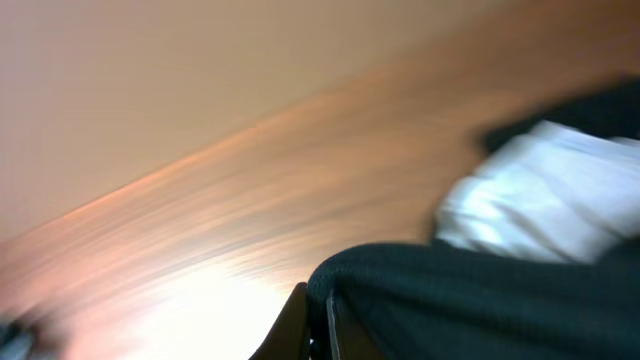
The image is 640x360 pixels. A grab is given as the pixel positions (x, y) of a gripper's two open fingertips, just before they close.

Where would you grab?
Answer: [[327, 248], [346, 286]]

